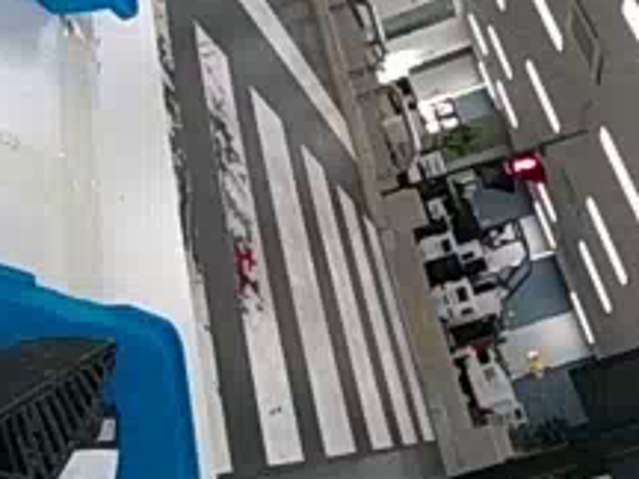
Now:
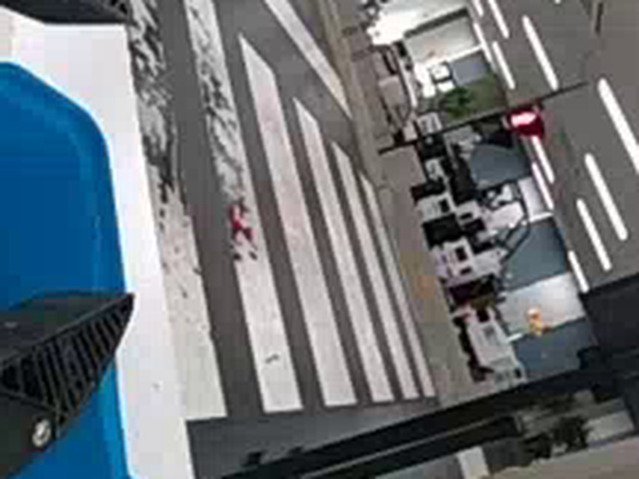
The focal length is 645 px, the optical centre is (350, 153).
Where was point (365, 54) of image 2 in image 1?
[371, 96]
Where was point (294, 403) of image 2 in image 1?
[296, 455]
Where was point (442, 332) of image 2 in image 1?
[442, 375]
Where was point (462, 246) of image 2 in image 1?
[464, 286]
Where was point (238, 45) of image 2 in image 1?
[249, 101]
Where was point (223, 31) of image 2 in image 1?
[235, 86]
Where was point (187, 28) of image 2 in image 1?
[202, 86]
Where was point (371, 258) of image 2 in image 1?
[373, 301]
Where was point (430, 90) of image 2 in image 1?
[434, 126]
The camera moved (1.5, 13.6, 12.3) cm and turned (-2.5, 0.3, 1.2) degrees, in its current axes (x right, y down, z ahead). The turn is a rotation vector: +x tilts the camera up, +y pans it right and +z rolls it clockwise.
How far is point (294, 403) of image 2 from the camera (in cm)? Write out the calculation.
Match in image 1: (296, 455)
Lens distortion: small
Without the rotation = (296, 455) rotated by (2.5, -0.3, -1.2) degrees = (300, 423)
Parallax in y = 423 − 403 = 20 px
Pixels from centre = 423 − 153 = 270 px
Depth = (focal length × move down − pixels from centre × move ahead) / parallax = (645 × 13.6 − 270 × 12.3) / 20 = (8772 − 3321) / 20 = 5451 / 20 = 272.6 cm
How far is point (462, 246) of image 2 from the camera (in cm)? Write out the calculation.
Match in image 1: (464, 286)
Lens distortion: small
Without the rotation = (464, 286) rotated by (2.5, -0.3, -1.2) degrees = (462, 254)
Parallax in y = 254 − 246 = 8 px, too small to triangulate
Depth by eye ≈ 877.8 cm
